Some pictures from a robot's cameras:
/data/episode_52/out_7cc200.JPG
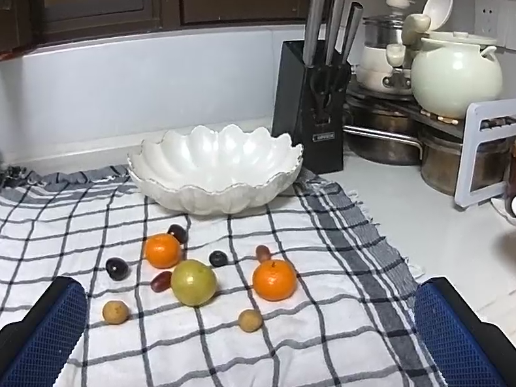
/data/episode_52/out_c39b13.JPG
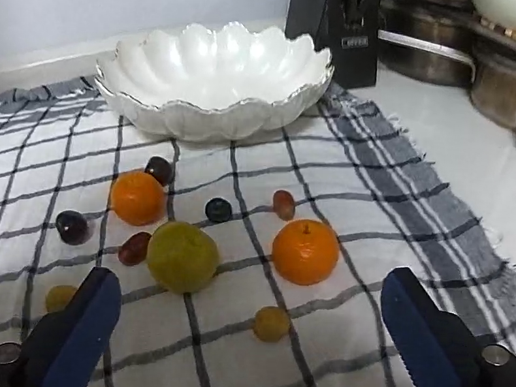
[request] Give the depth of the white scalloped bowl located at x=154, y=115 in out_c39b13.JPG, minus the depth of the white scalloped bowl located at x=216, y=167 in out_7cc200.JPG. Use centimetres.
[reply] -36.4 cm.
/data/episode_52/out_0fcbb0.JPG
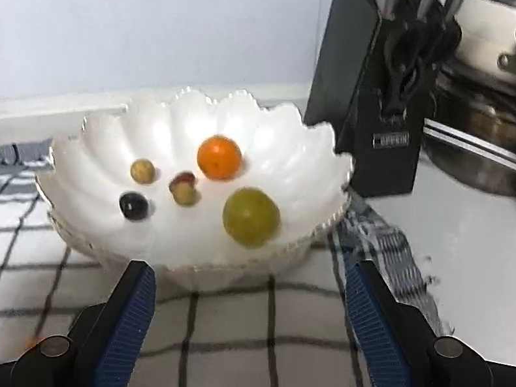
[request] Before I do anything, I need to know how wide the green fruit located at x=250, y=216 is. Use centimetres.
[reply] 5.0 cm.
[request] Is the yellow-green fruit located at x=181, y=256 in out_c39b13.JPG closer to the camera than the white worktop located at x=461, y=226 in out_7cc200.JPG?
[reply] Yep.
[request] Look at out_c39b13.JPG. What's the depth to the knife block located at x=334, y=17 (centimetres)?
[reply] 50.2 cm.
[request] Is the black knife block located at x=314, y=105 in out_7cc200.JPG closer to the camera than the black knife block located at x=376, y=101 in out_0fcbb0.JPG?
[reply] Nope.
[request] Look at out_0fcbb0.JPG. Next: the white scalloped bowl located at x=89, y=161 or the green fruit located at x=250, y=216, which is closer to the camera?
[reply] The green fruit.
